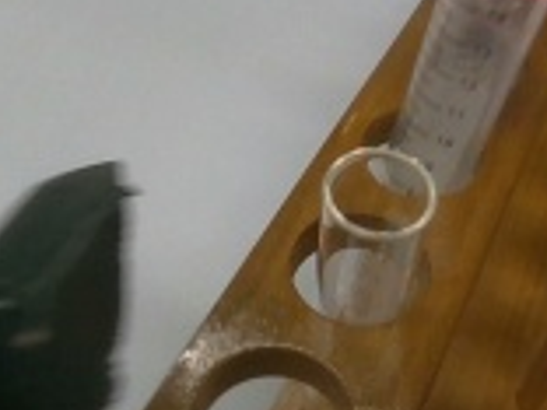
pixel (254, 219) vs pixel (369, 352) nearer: Pixel (369, 352)
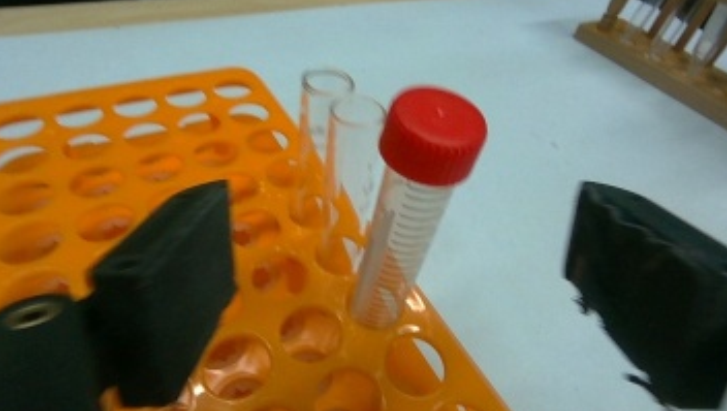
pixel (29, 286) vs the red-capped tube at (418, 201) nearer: The red-capped tube at (418, 201)
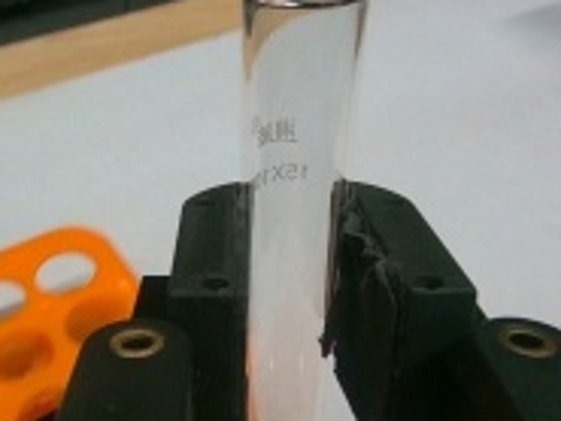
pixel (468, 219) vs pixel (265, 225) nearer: Pixel (265, 225)
